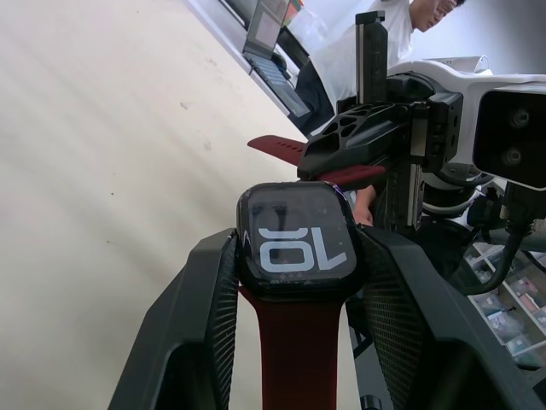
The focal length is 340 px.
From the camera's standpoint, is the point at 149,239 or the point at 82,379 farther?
the point at 149,239

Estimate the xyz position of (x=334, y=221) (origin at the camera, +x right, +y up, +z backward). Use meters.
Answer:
(0.021, -0.005, -0.096)

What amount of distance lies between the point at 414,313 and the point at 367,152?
83 millimetres

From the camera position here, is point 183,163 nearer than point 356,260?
No

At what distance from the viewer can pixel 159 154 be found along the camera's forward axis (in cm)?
25.0

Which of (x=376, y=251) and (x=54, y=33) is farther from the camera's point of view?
(x=54, y=33)

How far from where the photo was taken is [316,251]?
0.291 ft

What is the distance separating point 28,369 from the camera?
0.366 ft

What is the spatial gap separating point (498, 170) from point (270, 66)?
1.090 meters

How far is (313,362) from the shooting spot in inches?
3.46

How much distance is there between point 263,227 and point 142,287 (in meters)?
0.099

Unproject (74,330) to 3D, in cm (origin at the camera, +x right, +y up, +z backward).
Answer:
(-7.2, -4.9, -13.0)

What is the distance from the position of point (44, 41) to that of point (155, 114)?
87 mm

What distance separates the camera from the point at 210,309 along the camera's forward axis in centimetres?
6.3

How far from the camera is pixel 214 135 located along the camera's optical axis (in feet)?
1.137

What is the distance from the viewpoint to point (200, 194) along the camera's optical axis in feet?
0.847

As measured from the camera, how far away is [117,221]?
180 mm
